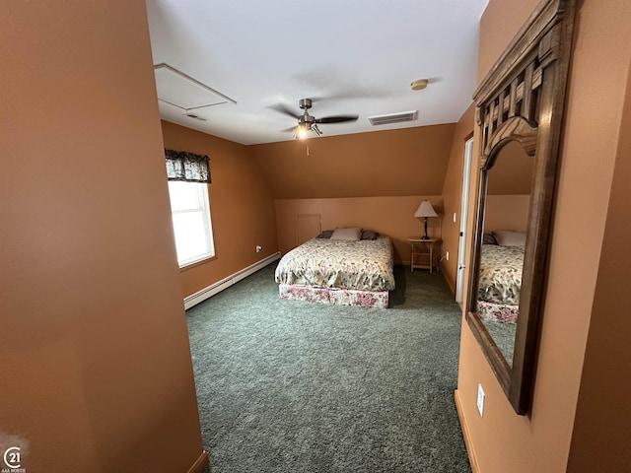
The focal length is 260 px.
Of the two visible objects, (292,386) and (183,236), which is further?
(183,236)

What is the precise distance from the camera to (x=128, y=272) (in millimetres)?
1049

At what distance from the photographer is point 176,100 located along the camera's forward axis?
95.0 inches

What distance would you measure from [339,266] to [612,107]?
2.97m

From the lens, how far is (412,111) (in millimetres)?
2938

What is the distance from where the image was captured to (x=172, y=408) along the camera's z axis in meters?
1.26

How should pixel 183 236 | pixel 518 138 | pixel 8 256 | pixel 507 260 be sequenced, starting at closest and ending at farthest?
pixel 8 256, pixel 518 138, pixel 507 260, pixel 183 236

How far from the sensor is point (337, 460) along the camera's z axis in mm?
1453

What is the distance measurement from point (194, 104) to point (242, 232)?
232cm

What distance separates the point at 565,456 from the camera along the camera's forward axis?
66cm

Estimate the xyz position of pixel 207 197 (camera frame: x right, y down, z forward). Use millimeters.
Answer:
(-1551, -559, 3752)

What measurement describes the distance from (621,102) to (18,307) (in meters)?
1.55

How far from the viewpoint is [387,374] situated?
2.10 metres

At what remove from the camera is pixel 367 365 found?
2.22 m

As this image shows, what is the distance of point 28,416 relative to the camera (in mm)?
776

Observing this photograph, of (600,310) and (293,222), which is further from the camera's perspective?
(293,222)

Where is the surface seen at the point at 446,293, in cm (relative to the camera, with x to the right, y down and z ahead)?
(181, 78, 362)

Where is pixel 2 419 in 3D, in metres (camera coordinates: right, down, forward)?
(-0.87, 0.51, 0.73)

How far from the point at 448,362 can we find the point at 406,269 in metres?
2.66

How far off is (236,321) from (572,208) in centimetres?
307

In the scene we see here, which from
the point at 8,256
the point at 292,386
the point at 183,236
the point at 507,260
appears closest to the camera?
the point at 8,256

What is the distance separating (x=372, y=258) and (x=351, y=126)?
1796 mm

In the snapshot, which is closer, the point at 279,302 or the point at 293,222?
the point at 279,302
